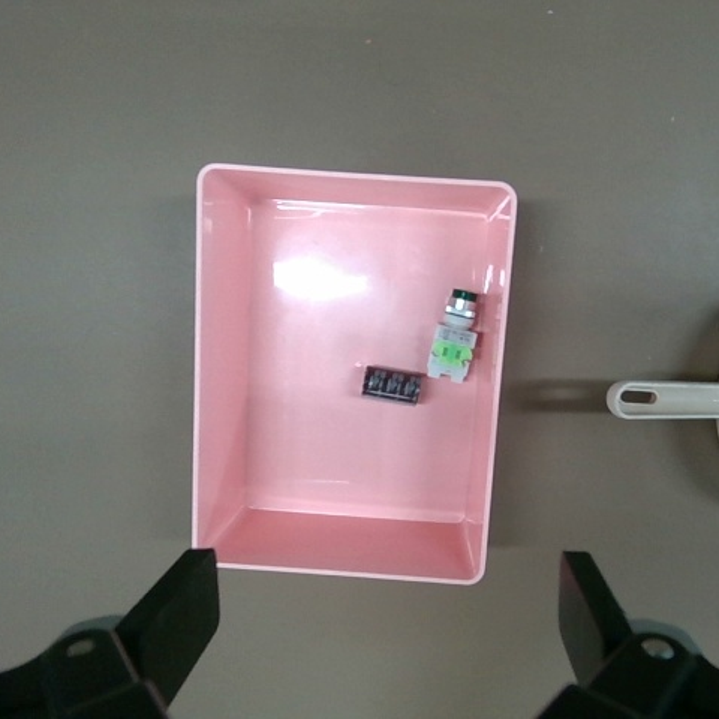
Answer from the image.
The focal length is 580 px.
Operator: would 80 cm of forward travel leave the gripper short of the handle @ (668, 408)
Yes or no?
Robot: No
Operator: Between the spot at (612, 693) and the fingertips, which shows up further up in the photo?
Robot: The fingertips
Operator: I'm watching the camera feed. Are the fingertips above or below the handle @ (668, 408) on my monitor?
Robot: Below
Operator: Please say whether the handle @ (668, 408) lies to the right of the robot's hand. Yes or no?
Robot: Yes
